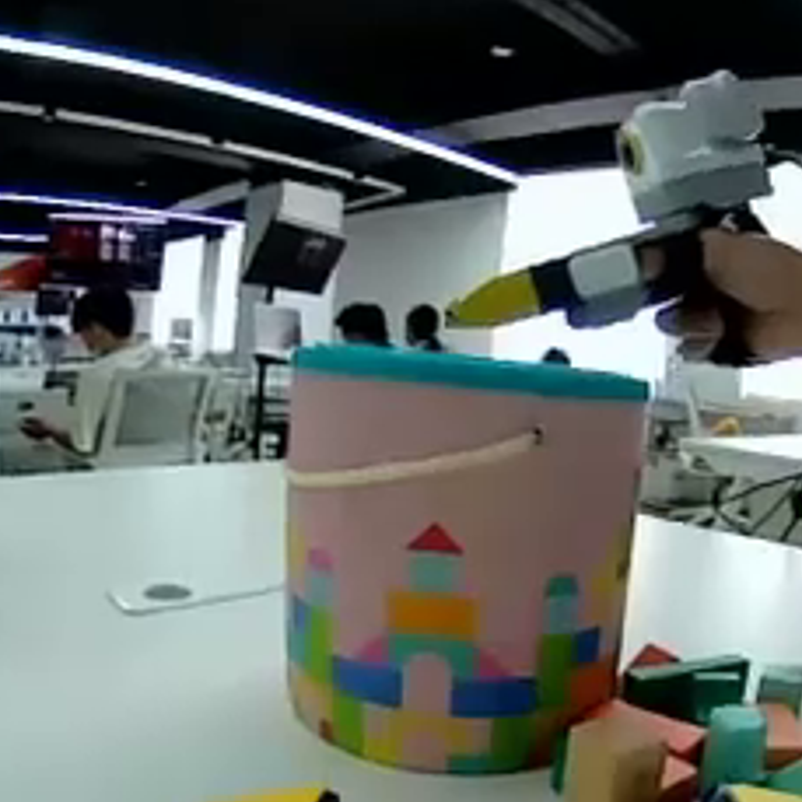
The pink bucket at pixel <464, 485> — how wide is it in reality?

17.0 centimetres.

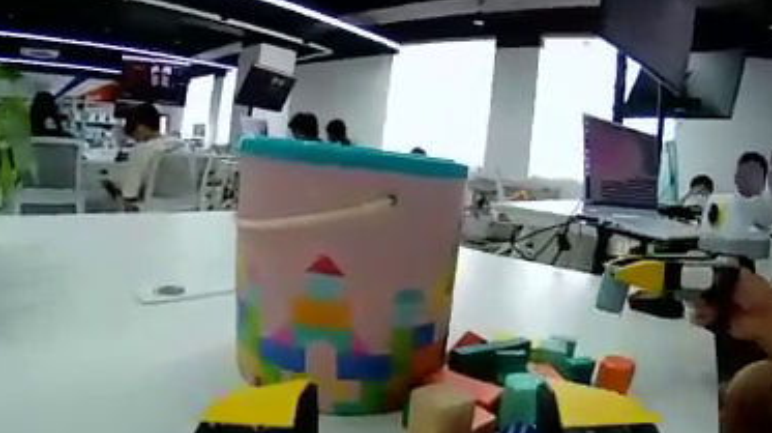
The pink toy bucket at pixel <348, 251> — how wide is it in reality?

16.4 centimetres.

